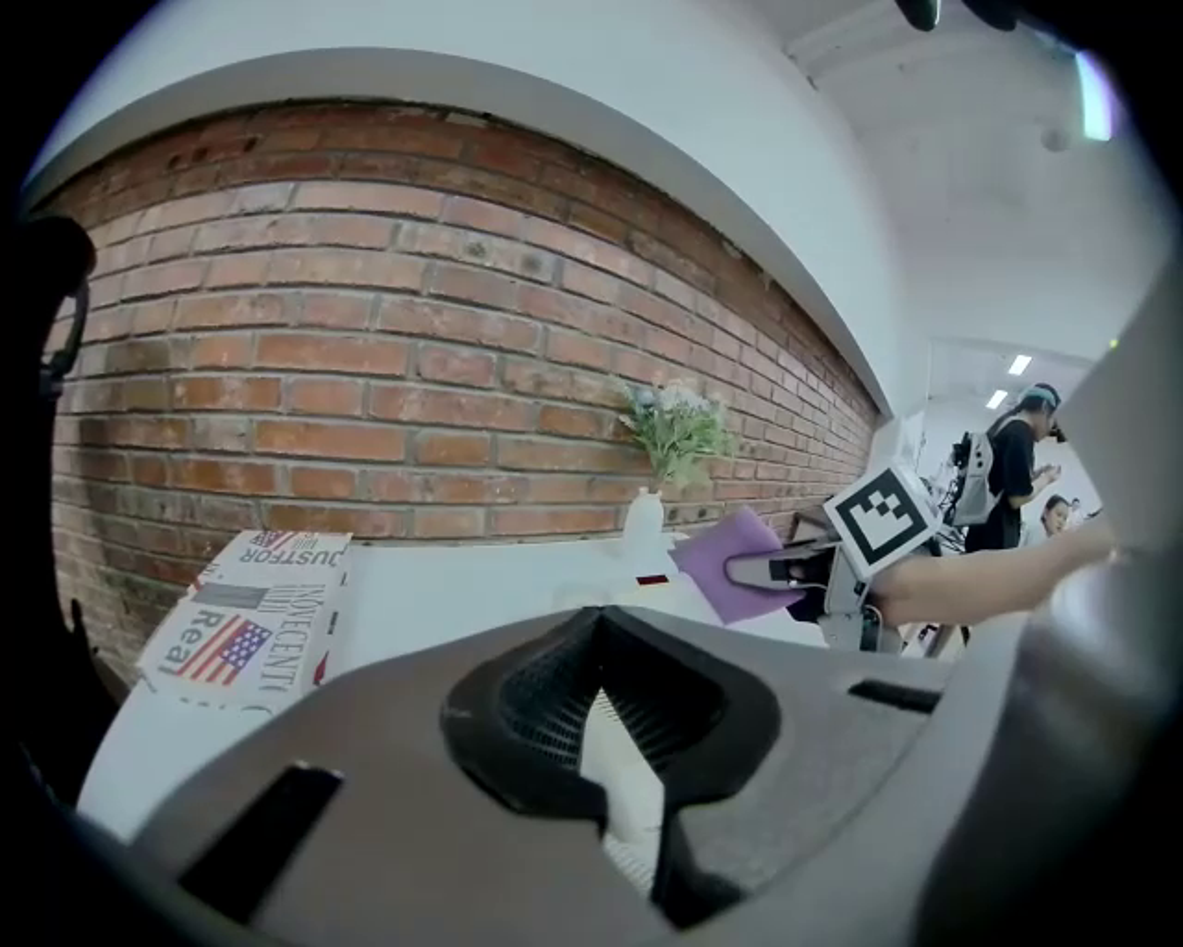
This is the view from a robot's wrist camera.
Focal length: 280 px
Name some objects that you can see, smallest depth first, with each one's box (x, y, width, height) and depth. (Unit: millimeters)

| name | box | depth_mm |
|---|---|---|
| flower bouquet | [619, 379, 117, 111] | 429 |
| white vase | [623, 488, 41, 63] | 438 |

